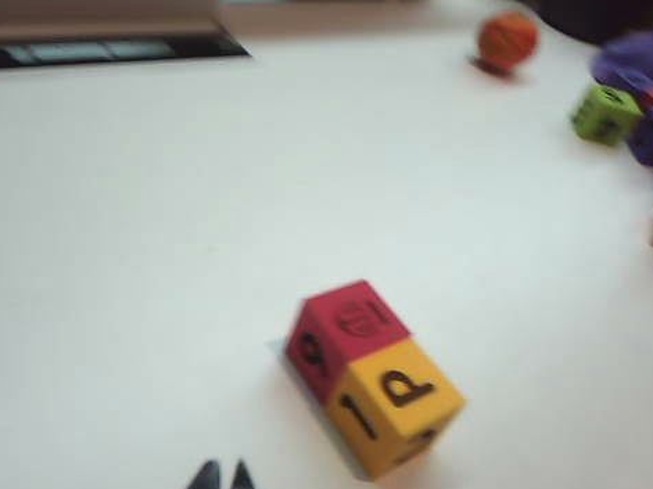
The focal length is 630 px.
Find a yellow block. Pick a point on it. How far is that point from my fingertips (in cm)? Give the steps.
Where the fingertips would meet: at (224, 486), depth: about 9.5 cm
Yellow block: at (393, 399), depth: about 34.5 cm
Forward = object depth - fingertip depth = 34.5 - 9.5 = 25.0 cm
Right of the fingertips: about 6.8 cm
Down from the fingertips: about 5.3 cm
Total distance = sqrt(forward^2 + right^2 + down^2) = sqrt(25.0^2 + 6.8^2 + 5.3^2) = 26.4 cm
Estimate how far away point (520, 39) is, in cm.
86.3
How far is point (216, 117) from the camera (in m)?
0.620
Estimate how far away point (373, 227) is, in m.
0.544
